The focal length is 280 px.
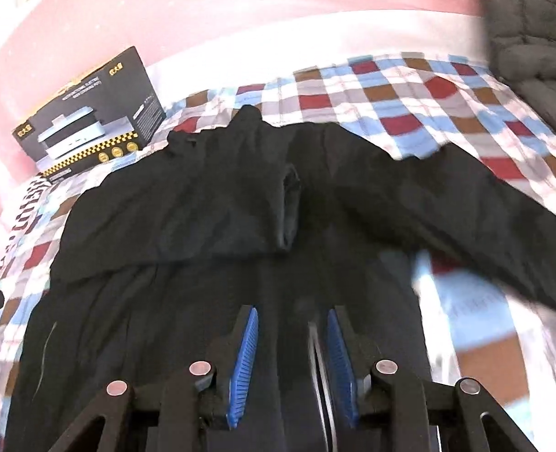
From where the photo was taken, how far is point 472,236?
22.3cm

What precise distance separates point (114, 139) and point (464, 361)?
781mm

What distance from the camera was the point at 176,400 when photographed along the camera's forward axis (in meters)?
0.059

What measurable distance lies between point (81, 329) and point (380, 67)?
0.809 meters

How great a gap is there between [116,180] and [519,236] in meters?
0.620

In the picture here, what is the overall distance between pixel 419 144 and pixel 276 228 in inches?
11.88

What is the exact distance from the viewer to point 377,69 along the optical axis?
61.1 cm

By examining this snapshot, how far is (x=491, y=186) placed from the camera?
0.265 metres

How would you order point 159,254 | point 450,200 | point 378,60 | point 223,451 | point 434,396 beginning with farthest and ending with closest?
point 378,60 → point 159,254 → point 450,200 → point 223,451 → point 434,396

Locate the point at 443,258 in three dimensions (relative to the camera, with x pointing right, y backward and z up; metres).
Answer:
(0.170, -0.255, -0.032)

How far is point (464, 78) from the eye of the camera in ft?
1.788

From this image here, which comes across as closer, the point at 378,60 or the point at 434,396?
the point at 434,396

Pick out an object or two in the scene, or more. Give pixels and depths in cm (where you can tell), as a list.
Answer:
- jacket [182,211]: 31.4 cm
- checked bedspread [497,393]

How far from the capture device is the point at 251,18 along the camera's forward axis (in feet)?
1.891

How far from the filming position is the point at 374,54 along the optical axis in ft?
2.083

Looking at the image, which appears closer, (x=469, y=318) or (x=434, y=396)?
(x=434, y=396)

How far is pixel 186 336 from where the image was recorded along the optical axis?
22.4 cm

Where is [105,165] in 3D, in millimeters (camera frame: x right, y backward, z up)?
(-438, -608, 159)
